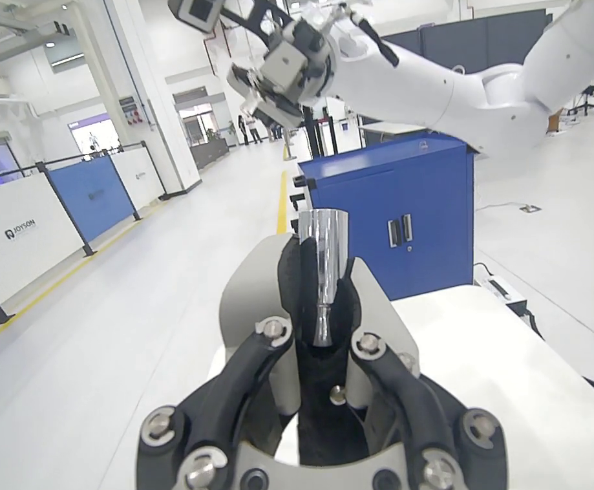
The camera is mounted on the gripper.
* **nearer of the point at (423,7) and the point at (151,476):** the point at (151,476)
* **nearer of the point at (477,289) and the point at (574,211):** the point at (477,289)
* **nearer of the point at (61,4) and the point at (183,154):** the point at (61,4)
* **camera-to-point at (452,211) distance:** 1.18 m
